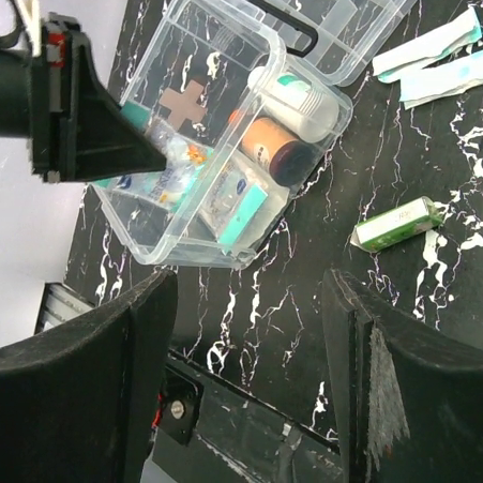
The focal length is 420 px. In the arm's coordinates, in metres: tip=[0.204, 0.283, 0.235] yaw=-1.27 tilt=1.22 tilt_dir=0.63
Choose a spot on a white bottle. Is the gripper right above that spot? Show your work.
White bottle: at (307, 110)
Spot straight below the gripper: (448, 299)
Offset right in the picture ~ -0.078 m
Offset up in the picture ~ 0.154 m
Picture right, in the arm's axes = (cos(yaw), sin(yaw)) = (cos(-1.27), sin(-1.27)) = (0.296, -0.955)
Picture up, in the arm's axes = (-sin(yaw), cos(yaw)) = (0.955, 0.296)
Move = offset right * picture right + offset up * picture up = -0.078 * (0.296, -0.955) + 0.154 * (0.955, 0.296) = (0.124, 0.120) m
New position = tip + move = (0.204, 0.283) + (0.124, 0.120) = (0.328, 0.403) m
Distance to move = sqrt(0.124**2 + 0.120**2) = 0.173 m
Lined up (within 0.02 m)? 0.173 >= 0.02, so no
